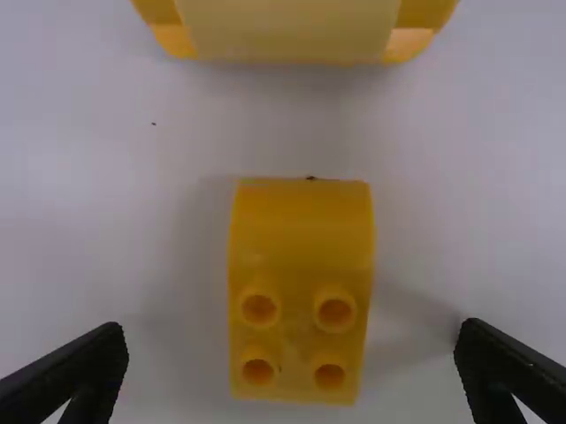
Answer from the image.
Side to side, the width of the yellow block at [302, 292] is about 3 cm.
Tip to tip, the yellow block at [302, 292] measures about 5 cm.
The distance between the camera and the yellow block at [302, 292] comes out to 8 cm.
